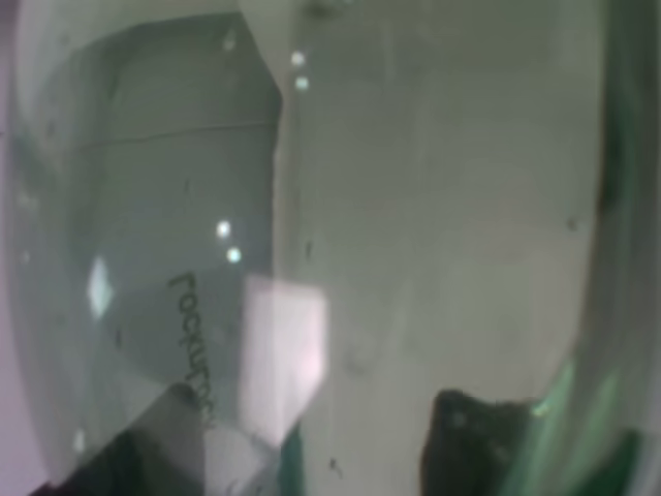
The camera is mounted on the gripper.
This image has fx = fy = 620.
The distance between the lens and the spot at pixel [464, 479] is 3.3 inches.
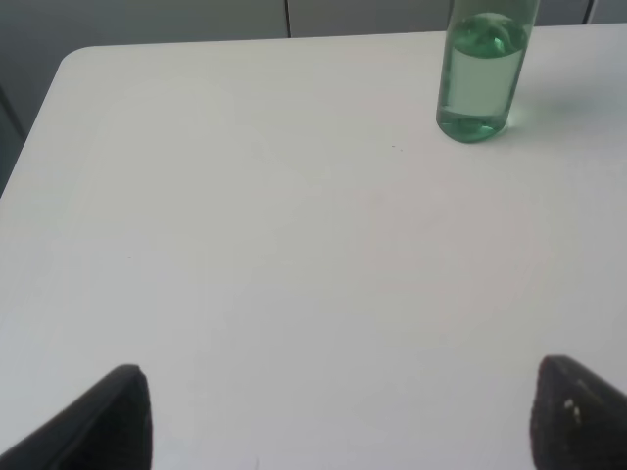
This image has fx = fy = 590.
The distance between the lens and the spot at pixel [611, 426] is 3.6 inches.
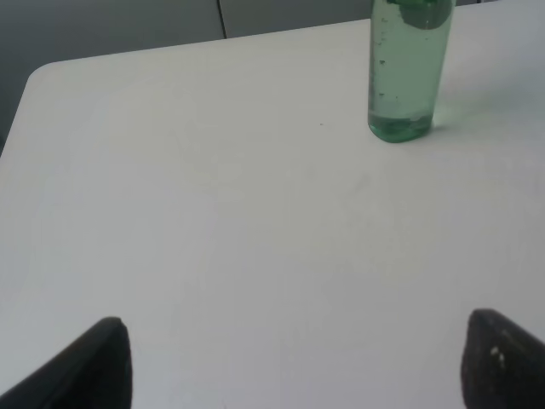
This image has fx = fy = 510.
The distance between the lens and the spot at pixel [480, 327] is 4.4 inches.
